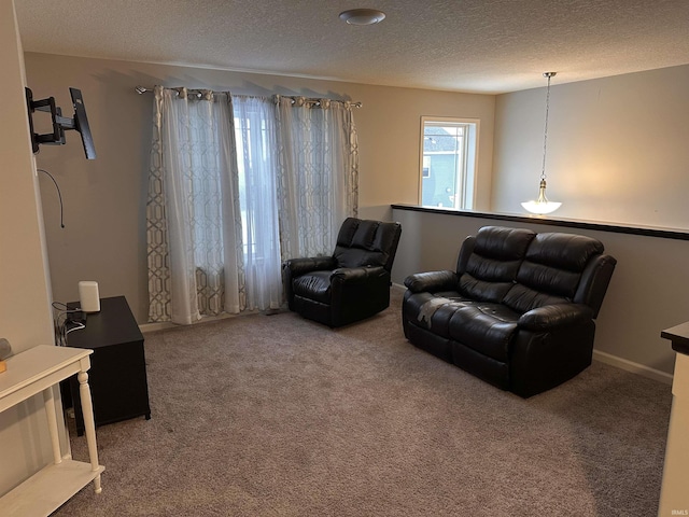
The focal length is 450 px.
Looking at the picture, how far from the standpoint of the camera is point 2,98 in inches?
73.2

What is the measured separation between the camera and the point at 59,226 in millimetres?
3828

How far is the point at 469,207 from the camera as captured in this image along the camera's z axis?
20.5ft

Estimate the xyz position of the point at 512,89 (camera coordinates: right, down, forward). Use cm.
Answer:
(212, -212, 569)

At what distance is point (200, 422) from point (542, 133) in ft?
16.5

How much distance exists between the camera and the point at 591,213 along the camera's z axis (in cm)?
511

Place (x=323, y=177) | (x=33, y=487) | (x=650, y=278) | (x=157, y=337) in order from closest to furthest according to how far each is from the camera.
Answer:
(x=33, y=487), (x=650, y=278), (x=157, y=337), (x=323, y=177)

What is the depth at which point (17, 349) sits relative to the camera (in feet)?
6.56

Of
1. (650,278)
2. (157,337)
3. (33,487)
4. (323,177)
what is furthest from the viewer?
(323,177)

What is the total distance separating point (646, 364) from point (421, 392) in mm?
1678

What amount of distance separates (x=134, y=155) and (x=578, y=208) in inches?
188

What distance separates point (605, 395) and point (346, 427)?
1.73 metres

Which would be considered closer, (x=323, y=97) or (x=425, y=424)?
(x=425, y=424)

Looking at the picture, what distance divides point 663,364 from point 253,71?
14.0 feet

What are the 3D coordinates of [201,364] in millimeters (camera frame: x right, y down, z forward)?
(-1112, 827, 3520)

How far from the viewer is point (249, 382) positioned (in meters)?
3.21

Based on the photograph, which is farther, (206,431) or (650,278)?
(650,278)

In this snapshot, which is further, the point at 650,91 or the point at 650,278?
the point at 650,91

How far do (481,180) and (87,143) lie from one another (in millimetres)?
4949

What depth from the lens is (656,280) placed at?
316cm

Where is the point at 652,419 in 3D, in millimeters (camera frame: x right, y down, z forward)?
(1816, 948, 2658)

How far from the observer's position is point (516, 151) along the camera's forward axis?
592 centimetres

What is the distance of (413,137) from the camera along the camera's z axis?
5641mm
